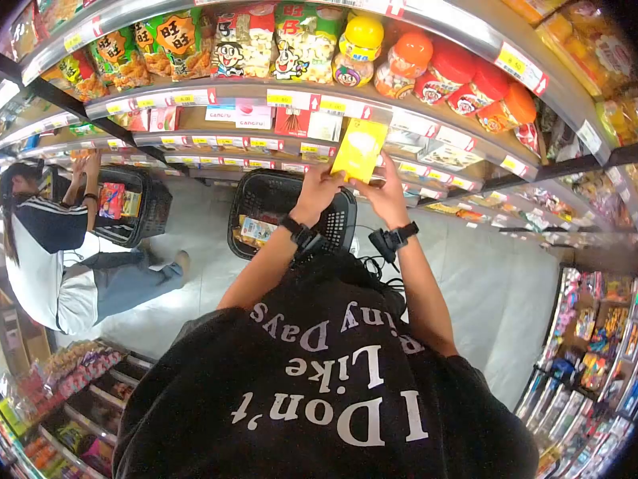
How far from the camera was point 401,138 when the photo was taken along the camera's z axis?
0.63 metres

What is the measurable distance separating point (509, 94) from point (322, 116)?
443 mm

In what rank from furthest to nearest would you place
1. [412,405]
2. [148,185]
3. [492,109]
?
[148,185], [492,109], [412,405]

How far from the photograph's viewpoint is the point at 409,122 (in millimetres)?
409

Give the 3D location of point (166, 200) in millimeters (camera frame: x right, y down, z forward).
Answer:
(-962, -254, 1326)

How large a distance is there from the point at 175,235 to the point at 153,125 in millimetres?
1033

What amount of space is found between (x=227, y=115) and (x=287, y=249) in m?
0.42

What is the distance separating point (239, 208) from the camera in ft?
3.38

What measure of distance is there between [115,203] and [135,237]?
0.731 ft

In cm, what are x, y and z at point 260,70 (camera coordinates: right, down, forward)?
(-9.4, -28.5, 33.2)

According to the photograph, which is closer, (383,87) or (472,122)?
(383,87)

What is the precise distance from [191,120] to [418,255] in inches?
26.46

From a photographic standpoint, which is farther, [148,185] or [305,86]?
[148,185]

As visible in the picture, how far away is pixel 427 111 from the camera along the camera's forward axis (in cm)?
39.1

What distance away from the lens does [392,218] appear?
44.1cm

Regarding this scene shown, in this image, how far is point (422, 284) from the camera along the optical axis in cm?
40.3

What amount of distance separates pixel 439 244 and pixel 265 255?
5.121 feet

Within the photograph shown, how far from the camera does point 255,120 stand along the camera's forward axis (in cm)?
56.6

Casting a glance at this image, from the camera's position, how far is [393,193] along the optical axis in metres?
0.45

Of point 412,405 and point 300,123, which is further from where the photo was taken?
point 300,123

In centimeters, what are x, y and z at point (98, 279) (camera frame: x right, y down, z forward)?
(-90.4, 16.1, 69.7)

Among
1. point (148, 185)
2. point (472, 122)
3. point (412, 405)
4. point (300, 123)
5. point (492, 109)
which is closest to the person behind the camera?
point (412, 405)

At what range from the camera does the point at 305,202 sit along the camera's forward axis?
0.45 metres
